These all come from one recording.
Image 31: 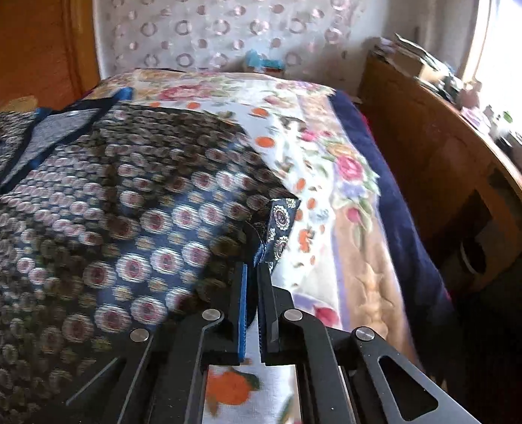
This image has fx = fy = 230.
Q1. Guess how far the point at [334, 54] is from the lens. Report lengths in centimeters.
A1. 160.1 cm

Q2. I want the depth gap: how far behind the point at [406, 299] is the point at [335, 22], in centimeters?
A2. 93.9 cm

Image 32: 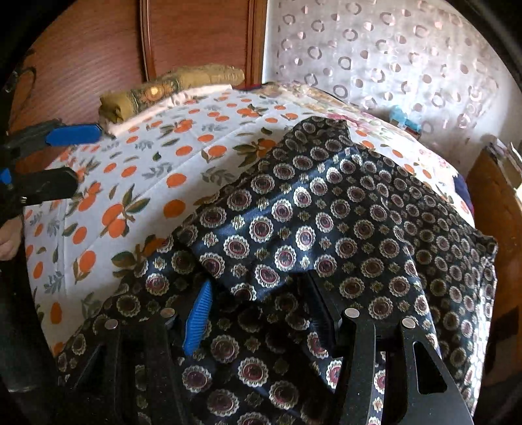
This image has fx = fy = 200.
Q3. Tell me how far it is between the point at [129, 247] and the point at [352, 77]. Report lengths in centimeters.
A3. 194.0 cm

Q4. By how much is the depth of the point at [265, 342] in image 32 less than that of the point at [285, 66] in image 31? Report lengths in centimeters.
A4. 156.6 cm

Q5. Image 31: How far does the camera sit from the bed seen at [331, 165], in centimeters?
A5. 74.4 cm

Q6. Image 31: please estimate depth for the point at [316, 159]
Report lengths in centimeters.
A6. 75.1 cm

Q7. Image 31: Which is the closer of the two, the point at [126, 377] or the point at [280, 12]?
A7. The point at [126, 377]

